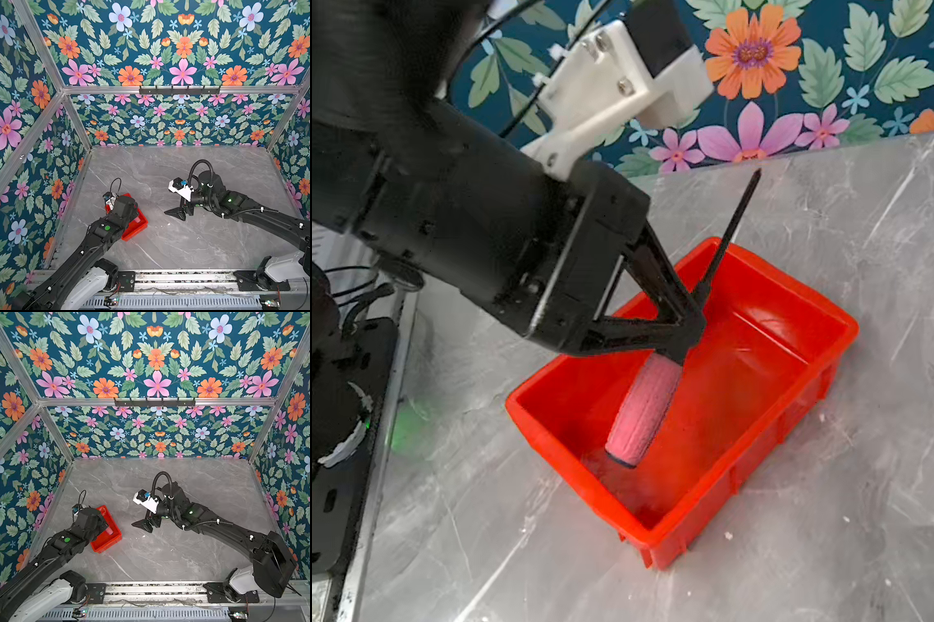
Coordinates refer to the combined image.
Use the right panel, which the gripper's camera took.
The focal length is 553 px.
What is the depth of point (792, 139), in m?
0.635
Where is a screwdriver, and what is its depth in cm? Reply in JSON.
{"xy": [643, 405], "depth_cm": 28.2}
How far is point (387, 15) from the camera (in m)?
0.130
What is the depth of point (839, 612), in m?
0.306
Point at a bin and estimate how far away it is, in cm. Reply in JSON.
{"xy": [792, 394], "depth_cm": 32.8}
